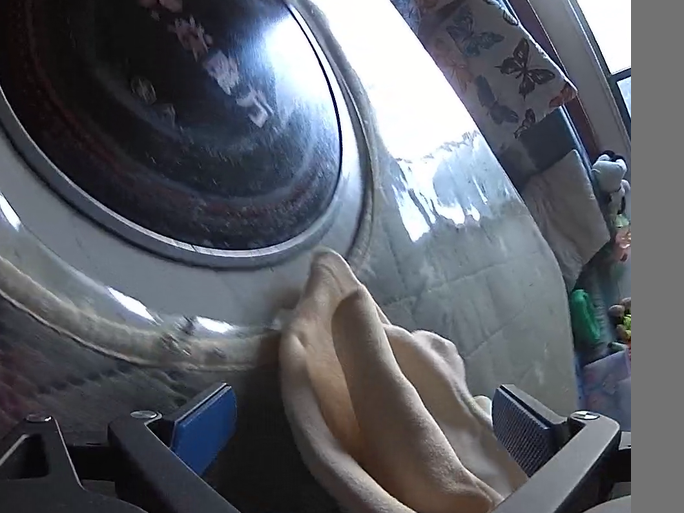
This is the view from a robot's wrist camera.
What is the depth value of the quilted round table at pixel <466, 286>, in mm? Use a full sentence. Measured from the camera, the quilted round table at pixel <466, 286> is 356 mm away.
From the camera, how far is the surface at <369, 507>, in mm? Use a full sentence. From the lens, the surface at <369, 507> is about 143 mm away.
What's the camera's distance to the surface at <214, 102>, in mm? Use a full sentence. The z-distance from the camera to the surface at <214, 102> is 214 mm.
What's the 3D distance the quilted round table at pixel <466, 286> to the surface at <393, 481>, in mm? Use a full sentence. Going straight from the quilted round table at pixel <466, 286> to the surface at <393, 481> covers 224 mm.
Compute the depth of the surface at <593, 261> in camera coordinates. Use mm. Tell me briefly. The depth of the surface at <593, 261> is 2202 mm.
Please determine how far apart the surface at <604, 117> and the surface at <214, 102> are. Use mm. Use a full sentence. The distance from the surface at <604, 117> to the surface at <214, 102> is 2911 mm.
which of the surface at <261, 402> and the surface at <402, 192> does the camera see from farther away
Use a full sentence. Of the surface at <261, 402> and the surface at <402, 192>, the more remote from the camera is the surface at <402, 192>.
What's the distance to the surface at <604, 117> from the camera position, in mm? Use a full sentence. The surface at <604, 117> has a depth from the camera of 2405 mm.
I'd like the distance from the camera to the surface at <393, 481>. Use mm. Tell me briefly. The depth at the surface at <393, 481> is 158 mm.
